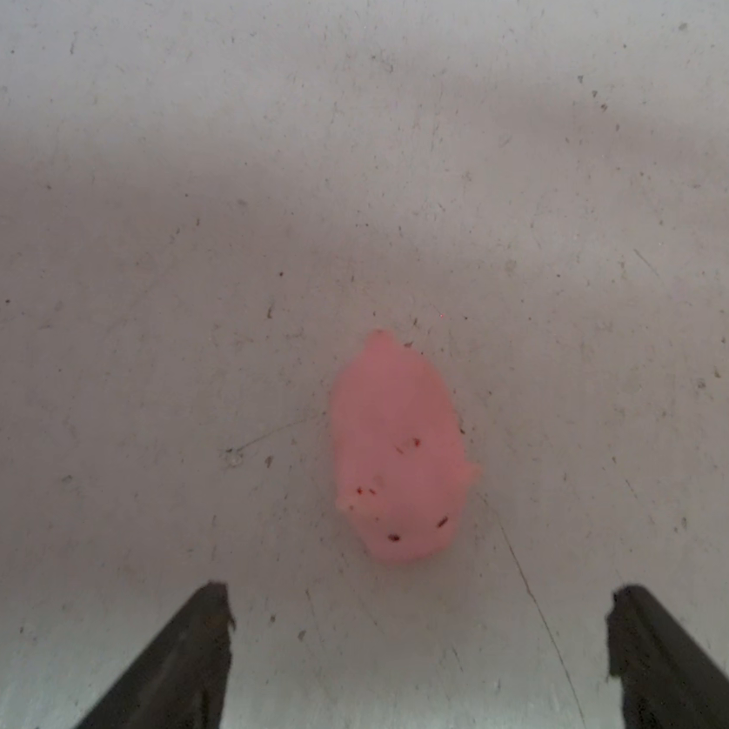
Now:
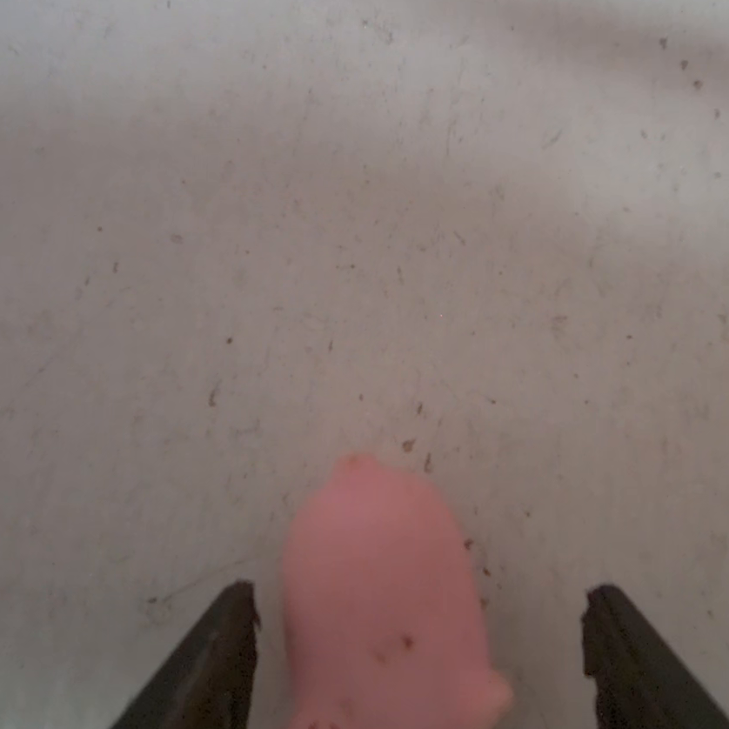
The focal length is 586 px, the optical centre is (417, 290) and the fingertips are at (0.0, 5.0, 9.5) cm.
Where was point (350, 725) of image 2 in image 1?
[382, 489]
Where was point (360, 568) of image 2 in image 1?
[385, 398]
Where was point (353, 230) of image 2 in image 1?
[367, 200]
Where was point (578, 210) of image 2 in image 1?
[523, 190]
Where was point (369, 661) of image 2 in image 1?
[392, 452]
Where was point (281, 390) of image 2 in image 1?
[318, 308]
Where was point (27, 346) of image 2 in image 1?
[134, 276]
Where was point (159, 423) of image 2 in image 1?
[232, 330]
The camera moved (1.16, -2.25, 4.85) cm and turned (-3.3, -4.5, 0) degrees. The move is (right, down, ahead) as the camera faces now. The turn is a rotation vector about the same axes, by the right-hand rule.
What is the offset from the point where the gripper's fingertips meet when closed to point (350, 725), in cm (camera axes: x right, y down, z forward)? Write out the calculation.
Same point in image 1: (382, 489)
Lens distortion: small
Without the rotation = (382, 489) rotated by (3.3, 4.5, 0) degrees = (428, 452)
Parallax in y = 452 - 725 = -273 px
Pixels from centre = 452 - 290 = 162 px
Depth = (focal length · move down - pixels from centre · move ahead) / parallax = (586 · (-2.25) - 162 · 4.85) / (-273) = (-1318.5 - 785.7) / (-273) = -2104.2 / (-273) = 7.7 cm
Right of the camera ≈ -0.9 cm
Down from the camera ≈ 5.4 cm
From the fingertips = (right, down, depth) - fingertips = (-0.9, 5.4, 7.7) - (0.0, 5.0, 9.5) = (-0.9, 0.4, -1.8) cm
Between the fingers? yes
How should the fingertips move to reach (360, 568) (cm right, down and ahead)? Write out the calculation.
Same point in image 1: (385, 398)
Lens distortion: small
Without the rotation = (385, 398) rotated by (3.3, 4.5, 0) degrees = (431, 363)
Parallax in y = 363 - 568 = -205 px
Pixels from centre = 363 - 290 = 73 px
Depth = (focal length · move down - pixels from centre · move ahead) / parallax = (586 · (-2.25) - 73 · 4.85) / (-205) = (-1318.5 - 354.05) / (-205) = -1672.55 / (-205) = 8.2 cm
Right of the camera ≈ -0.8 cm
Down from the camera ≈ 3.6 cm
From the fingertips = (right, down, depth) - fingertips = (-0.8, 3.6, 8.2) - (0.0, 5.0, 9.5) = (-0.8, -1.4, -1.3) cm
Between the fingers? no
